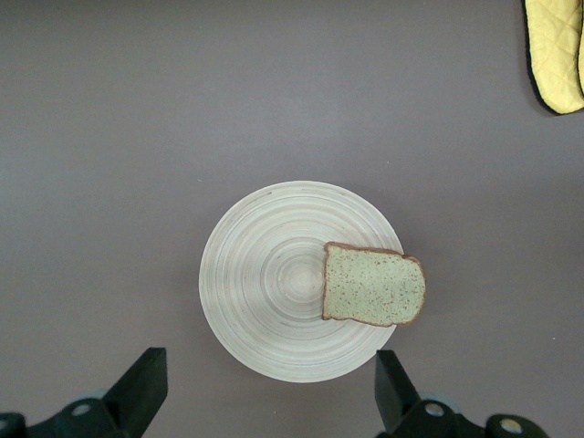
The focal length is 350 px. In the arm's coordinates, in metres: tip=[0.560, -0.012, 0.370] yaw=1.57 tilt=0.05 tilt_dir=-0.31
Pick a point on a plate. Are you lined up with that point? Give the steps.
Plate: at (262, 264)
Spot straight below the gripper: (292, 231)
Offset right in the picture ≈ -0.045 m
Offset up in the picture ≈ -0.049 m
Picture right, in the arm's axes = (cos(yaw), sin(yaw)) = (cos(1.57), sin(1.57)) = (0.001, 1.000)
Picture up, in the arm's axes = (-sin(yaw), cos(yaw)) = (-1.000, 0.001)
Move = offset right × picture right + offset up × picture up = -0.045 × (0.001, 1.000) + (-0.049) × (-1.000, 0.001) = (0.049, -0.045) m
Goal = tip + move = (0.560, -0.012) + (0.049, -0.045) = (0.609, -0.057) m
Distance to move = √(0.049² + (-0.045)²) = 0.067 m
Lined up (within 0.02 m)? 0.067 ≥ 0.02, so no
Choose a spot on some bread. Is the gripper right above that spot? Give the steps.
Bread: at (374, 285)
Spot straight below the gripper: (292, 231)
Offset right in the picture ≈ 0.117 m
Offset up in the picture ≈ -0.073 m
Picture right, in the arm's axes = (cos(yaw), sin(yaw)) = (cos(1.57), sin(1.57)) = (0.001, 1.000)
Picture up, in the arm's axes = (-sin(yaw), cos(yaw)) = (-1.000, 0.001)
Move = offset right × picture right + offset up × picture up = 0.117 × (0.001, 1.000) + (-0.073) × (-1.000, 0.001) = (0.073, 0.117) m
Goal = tip + move = (0.560, -0.012) + (0.073, 0.117) = (0.633, 0.105) m
Distance to move = √(0.073² + 0.117²) = 0.138 m
Lined up (within 0.02 m)? 0.138 ≥ 0.02, so no
